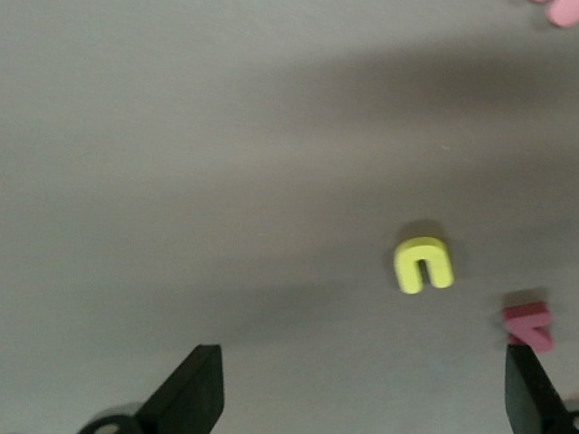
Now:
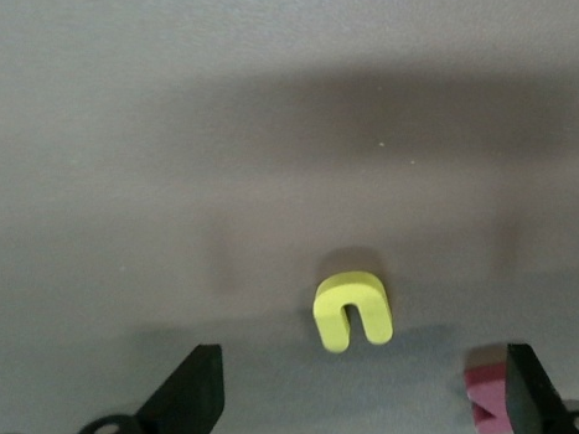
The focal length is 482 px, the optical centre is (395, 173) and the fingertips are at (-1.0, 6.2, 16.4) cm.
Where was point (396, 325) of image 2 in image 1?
[455, 274]
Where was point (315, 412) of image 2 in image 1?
[390, 340]
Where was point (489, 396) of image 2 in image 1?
[522, 327]
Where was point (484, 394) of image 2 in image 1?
[518, 326]
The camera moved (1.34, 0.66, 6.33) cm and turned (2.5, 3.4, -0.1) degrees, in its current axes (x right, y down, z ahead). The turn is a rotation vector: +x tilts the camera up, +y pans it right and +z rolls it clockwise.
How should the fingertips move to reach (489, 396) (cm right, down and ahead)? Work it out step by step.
Match in image 1: (522, 327)
Lens distortion: small
Without the rotation = (522, 327) rotated by (-2.5, -3.4, 0.1) degrees = (493, 348)
Shift in y = 348 − 396 = -48 px
Pixels from centre = 348 − 173 = 175 px
Depth = (focal length × move down − pixels from centre × move ahead) / shift = (482 × 0.66 − 175 × 6.33) / (-48) = (318.12 − 1107.75) / (-48) = -789.63 / (-48) = 16.5 cm
Right of the camera = (x − centre x) × depth / focal length = (489 − 395) × 16.5 / 482 = 3.2 cm
Down from the camera = (y − centre y) × depth / focal length = (396 − 173) × 16.5 / 482 = 7.6 cm
Offset = (right, down, depth) − fingertips = (3.2, 7.6, 16.5) − (-1.0, 6.2, 16.4) = (4.2, 1.4, 0.1) cm
Between the fingers? maybe
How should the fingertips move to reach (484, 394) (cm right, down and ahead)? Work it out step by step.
Match in image 1: (518, 326)
Lens distortion: small
Without the rotation = (518, 326) rotated by (-2.5, -3.4, 0.1) degrees = (489, 347)
Shift in y = 347 − 394 = -47 px
Pixels from centre = 347 − 173 = 174 px
Depth = (focal length × move down − pixels from centre × move ahead) / shift = (482 × 0.66 − 174 × 6.33) / (-47) = (318.12 − 1101.42) / (-47) = -783.3 / (-47) = 16.7 cm
Right of the camera = (x − centre x) × depth / focal length = (484 − 395) × 16.7 / 482 = 3.1 cm
Down from the camera = (y − centre y) × depth / focal length = (394 − 173) × 16.7 / 482 = 7.7 cm
Offset = (right, down, depth) − fingertips = (3.1, 7.7, 16.7) − (-1.0, 6.2, 16.4) = (4.1, 1.5, 0.3) cm
Between the fingers? maybe
